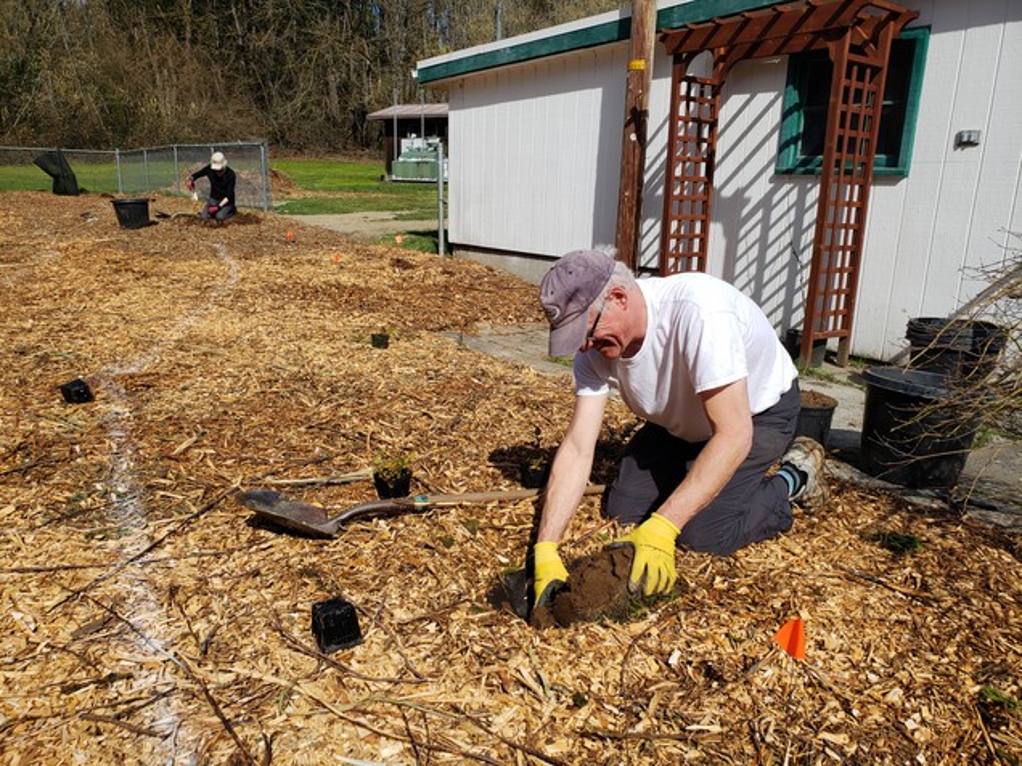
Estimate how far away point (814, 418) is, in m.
3.98
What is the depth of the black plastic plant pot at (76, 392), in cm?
460.2
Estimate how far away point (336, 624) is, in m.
2.38
